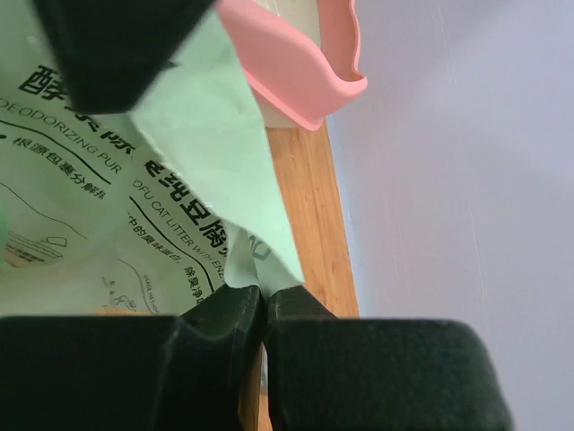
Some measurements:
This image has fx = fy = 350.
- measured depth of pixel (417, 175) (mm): 666
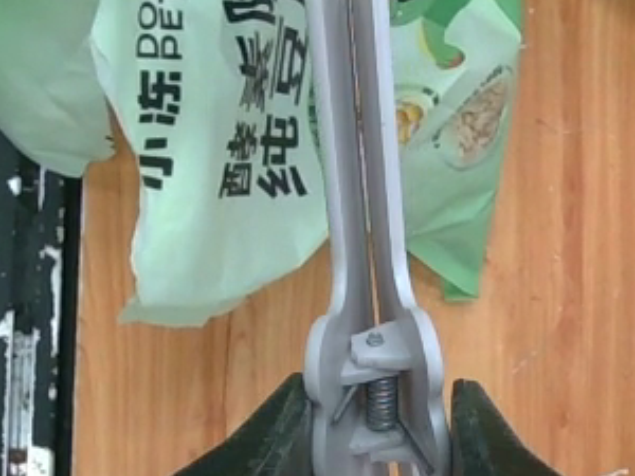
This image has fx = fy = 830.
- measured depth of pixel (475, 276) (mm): 431
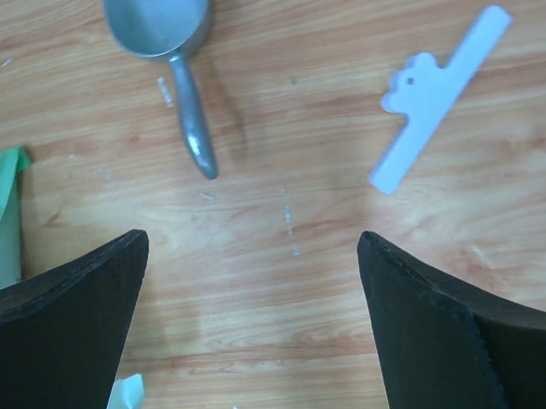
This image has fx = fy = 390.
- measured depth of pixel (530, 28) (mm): 270
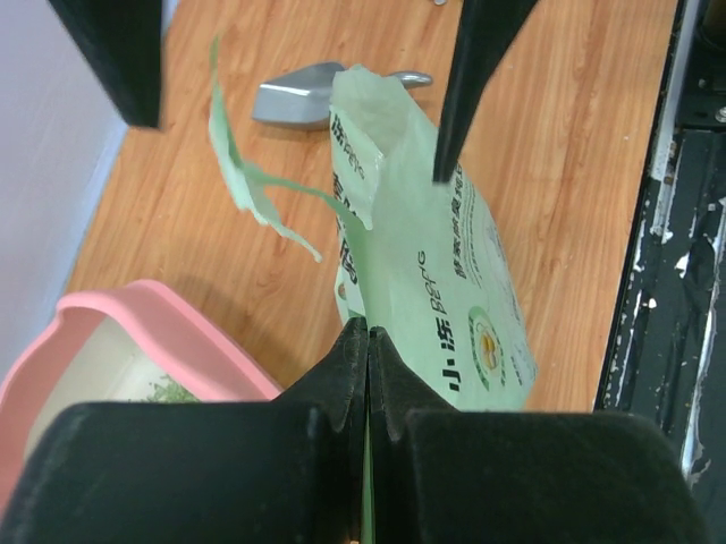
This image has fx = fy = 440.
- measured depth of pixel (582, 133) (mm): 437
